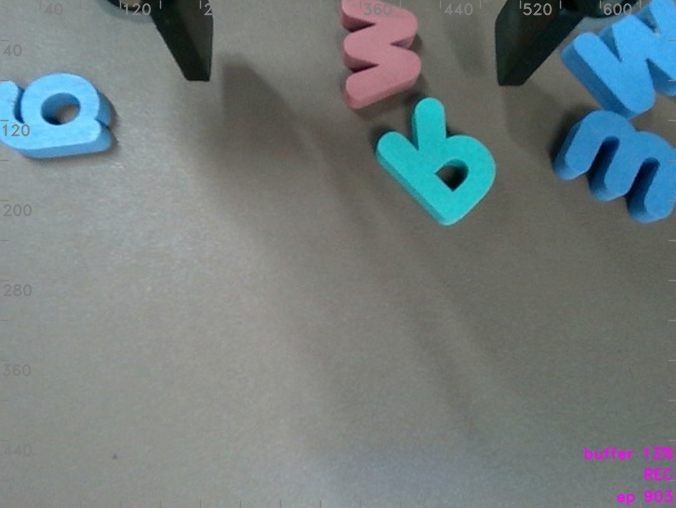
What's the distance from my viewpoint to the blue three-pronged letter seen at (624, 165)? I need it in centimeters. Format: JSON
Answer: {"value_cm": 15.4}
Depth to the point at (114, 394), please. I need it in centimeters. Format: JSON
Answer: {"value_cm": 14.2}
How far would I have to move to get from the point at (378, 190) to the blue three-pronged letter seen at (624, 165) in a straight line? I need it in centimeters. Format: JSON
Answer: {"value_cm": 7.6}
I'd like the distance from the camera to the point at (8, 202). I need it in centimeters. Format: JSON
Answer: {"value_cm": 14.7}
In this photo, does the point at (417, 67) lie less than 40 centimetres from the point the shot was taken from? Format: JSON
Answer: {"value": true}
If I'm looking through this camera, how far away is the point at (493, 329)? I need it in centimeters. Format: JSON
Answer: {"value_cm": 15.3}
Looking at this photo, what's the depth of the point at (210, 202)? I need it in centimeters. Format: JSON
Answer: {"value_cm": 15.1}
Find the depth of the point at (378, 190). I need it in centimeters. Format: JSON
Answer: {"value_cm": 15.6}
